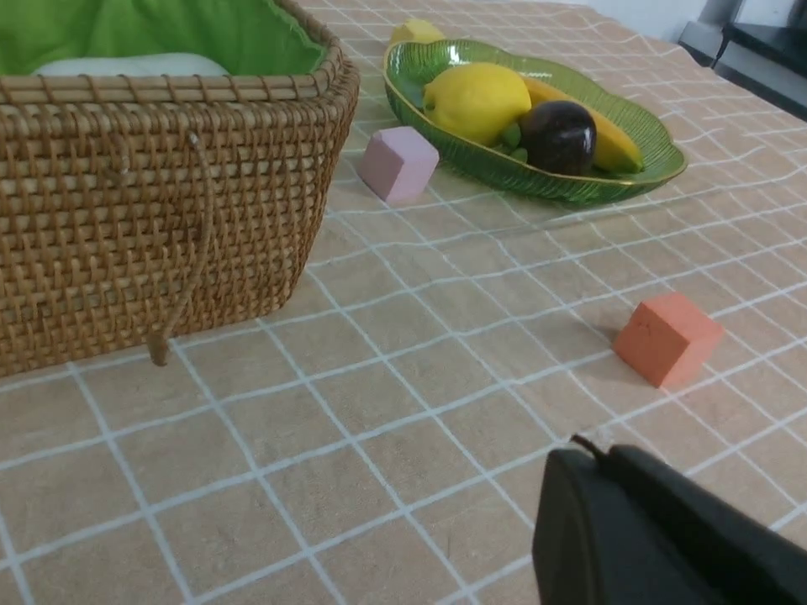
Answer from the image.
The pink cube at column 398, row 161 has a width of 4.8 cm.
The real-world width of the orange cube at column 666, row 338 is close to 4.7 cm.
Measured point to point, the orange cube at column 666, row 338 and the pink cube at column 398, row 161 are 19.2 cm apart.
